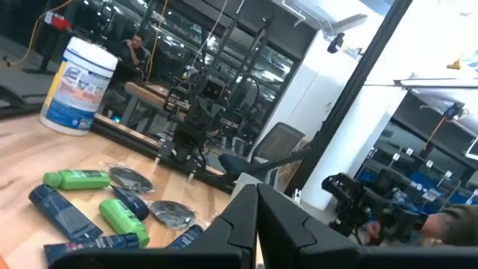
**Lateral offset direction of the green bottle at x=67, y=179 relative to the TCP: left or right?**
left

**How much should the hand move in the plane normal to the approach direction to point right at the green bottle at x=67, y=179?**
left: 281 mm; down: 135 mm

